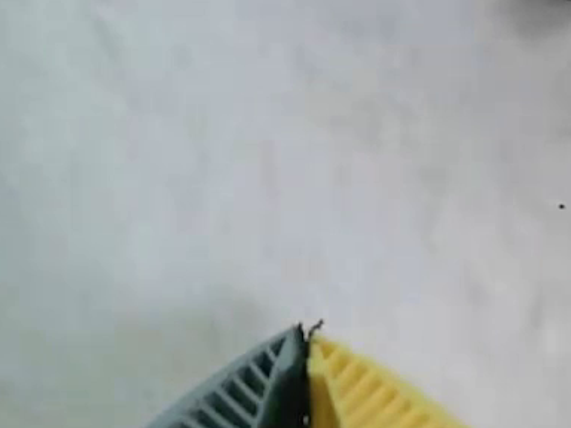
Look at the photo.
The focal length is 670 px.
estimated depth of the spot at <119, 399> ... 14.2 cm.
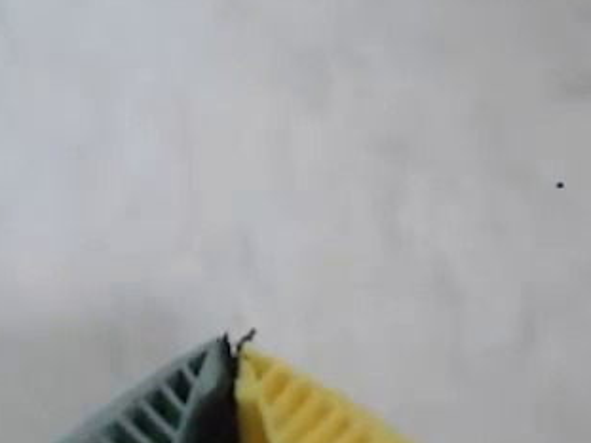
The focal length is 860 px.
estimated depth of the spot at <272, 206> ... 14.3 cm.
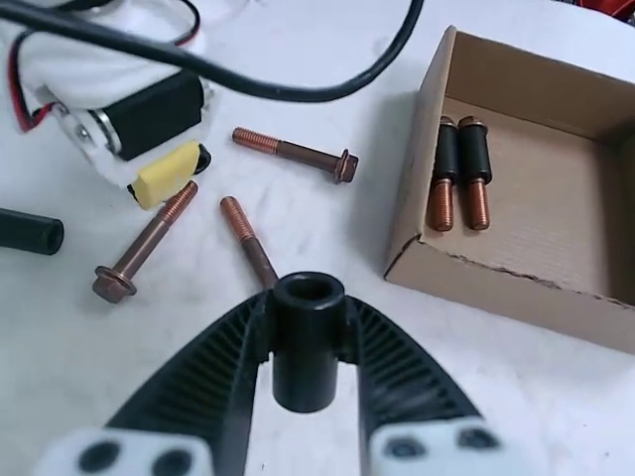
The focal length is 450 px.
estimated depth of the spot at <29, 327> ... 20.2 cm.
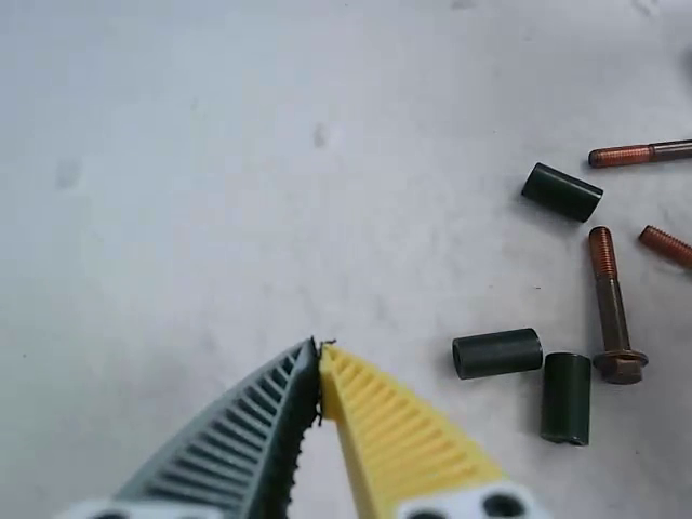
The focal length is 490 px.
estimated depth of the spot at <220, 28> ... 32.2 cm.
